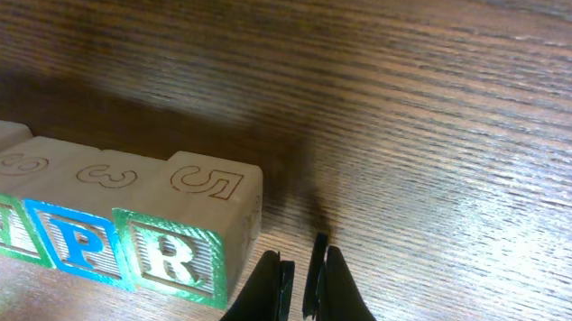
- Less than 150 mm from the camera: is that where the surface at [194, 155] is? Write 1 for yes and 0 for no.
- 1
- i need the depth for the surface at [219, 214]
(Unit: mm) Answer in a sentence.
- The depth is 73 mm.
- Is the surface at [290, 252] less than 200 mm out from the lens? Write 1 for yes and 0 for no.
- 1
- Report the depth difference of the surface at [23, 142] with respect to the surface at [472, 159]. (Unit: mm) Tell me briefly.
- 27 mm more distance.
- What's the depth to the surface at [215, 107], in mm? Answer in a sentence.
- Its depth is about 85 mm.
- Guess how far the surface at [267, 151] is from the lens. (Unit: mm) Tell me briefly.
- Somewhere near 88 mm.
